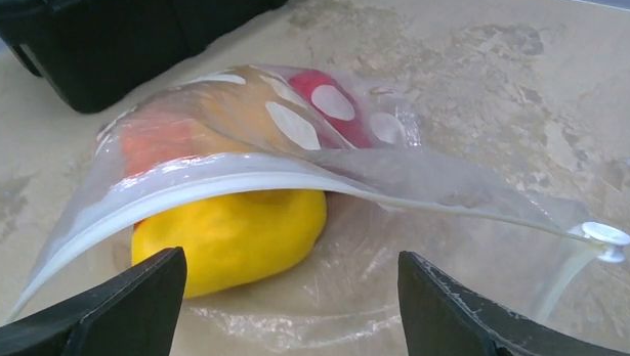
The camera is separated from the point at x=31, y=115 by 437 millimetres.
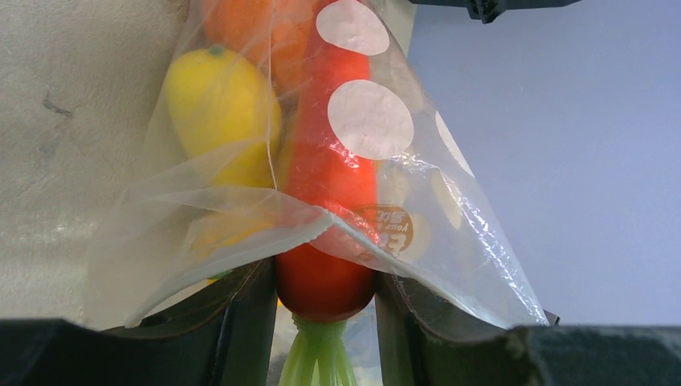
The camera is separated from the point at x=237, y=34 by 190 millimetres.
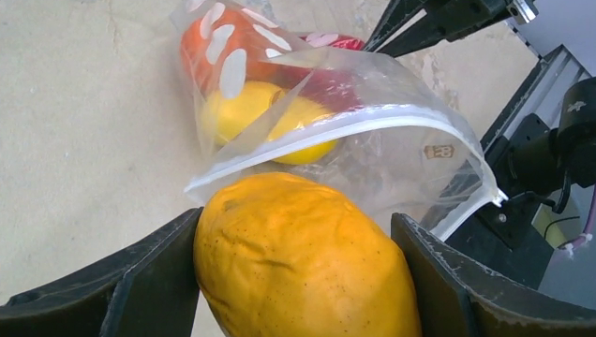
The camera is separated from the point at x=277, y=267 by 98 millimetres.
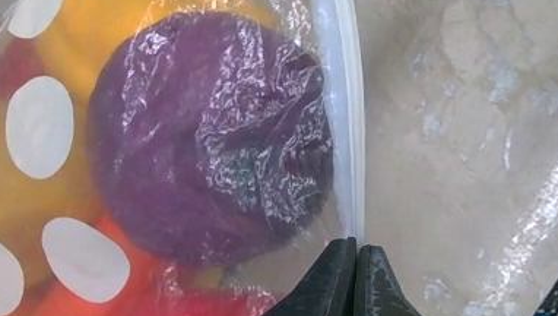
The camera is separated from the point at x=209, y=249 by 178 millimetres.
